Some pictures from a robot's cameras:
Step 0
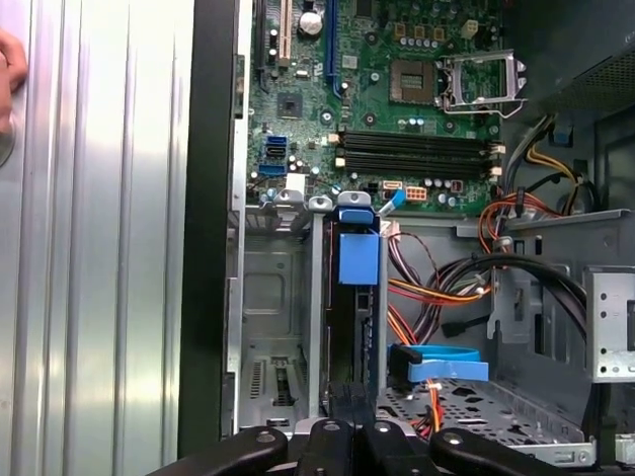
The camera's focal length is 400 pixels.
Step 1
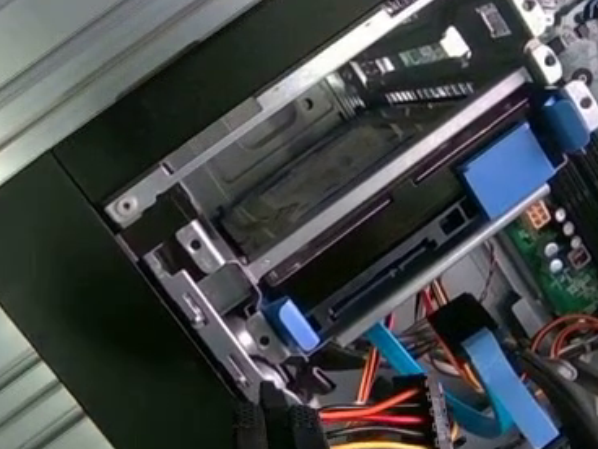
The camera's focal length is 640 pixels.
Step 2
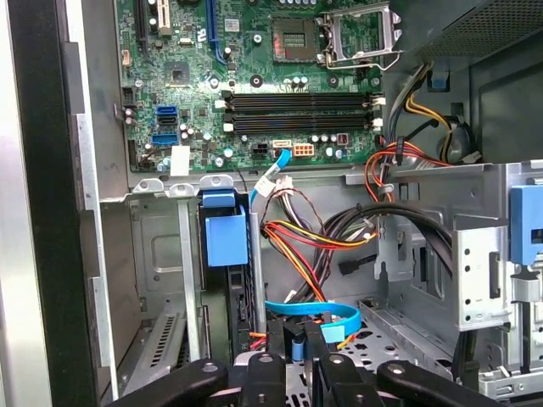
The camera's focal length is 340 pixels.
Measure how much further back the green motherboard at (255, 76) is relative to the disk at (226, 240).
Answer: 138 millimeters.
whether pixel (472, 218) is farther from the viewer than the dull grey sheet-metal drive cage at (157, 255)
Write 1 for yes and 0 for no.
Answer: 0
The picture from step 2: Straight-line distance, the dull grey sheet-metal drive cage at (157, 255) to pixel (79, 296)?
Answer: 173 millimeters.
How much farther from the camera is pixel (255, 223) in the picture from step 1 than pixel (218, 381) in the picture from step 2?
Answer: 180 millimeters.
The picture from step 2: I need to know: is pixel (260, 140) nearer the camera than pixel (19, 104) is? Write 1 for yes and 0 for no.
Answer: 0
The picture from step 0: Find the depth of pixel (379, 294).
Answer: 217 millimeters.
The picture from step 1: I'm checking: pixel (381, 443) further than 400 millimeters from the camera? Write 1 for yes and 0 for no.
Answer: 0
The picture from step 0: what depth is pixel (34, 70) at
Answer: 345 millimeters.
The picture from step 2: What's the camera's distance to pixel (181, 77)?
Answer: 307 millimeters.
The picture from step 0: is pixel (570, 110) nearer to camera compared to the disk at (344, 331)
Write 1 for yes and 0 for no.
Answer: 0
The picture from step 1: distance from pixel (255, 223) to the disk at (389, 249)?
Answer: 83 millimeters.
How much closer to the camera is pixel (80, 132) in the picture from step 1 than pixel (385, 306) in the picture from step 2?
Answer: 194 millimeters.
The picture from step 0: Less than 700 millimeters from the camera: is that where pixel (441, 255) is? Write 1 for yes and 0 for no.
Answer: 1
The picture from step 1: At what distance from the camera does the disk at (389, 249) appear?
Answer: 208 millimeters.
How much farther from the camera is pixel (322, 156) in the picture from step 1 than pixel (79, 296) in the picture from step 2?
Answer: 157 millimeters.
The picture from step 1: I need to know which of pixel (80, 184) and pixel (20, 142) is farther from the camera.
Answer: Pixel (20, 142).
